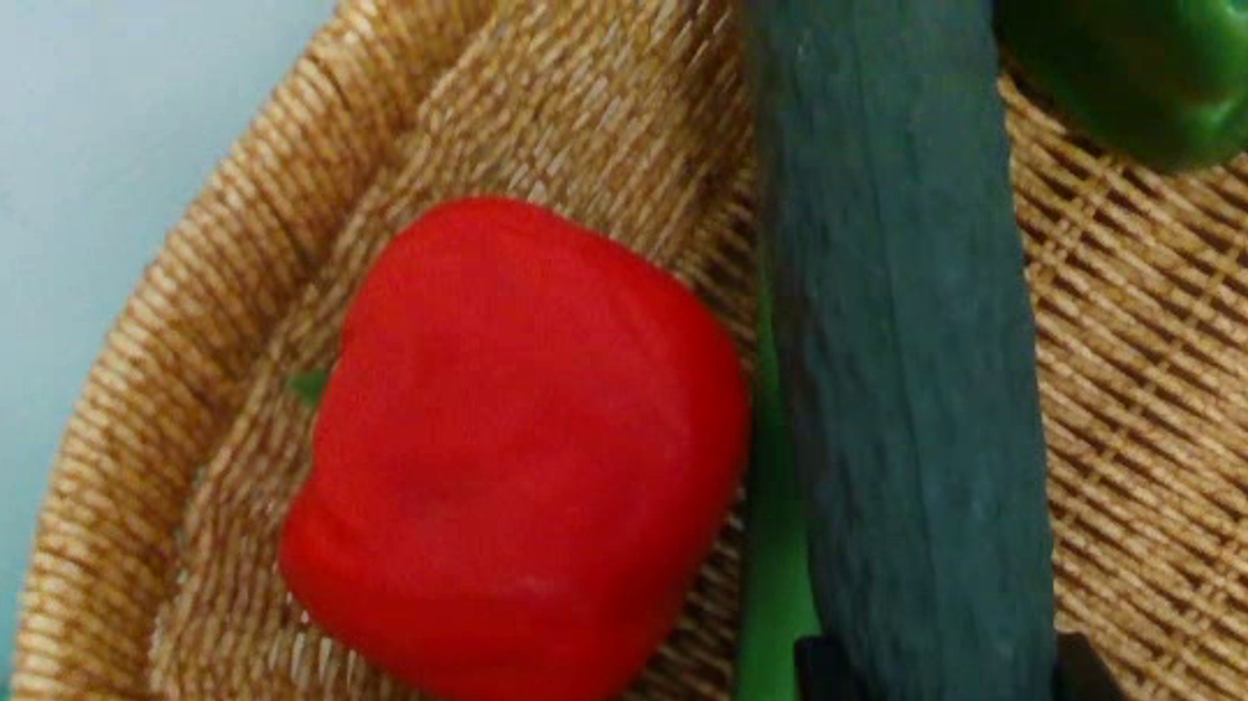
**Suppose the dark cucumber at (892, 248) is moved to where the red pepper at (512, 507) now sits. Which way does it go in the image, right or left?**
left

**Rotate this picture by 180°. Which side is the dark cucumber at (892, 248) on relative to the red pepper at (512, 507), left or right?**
left

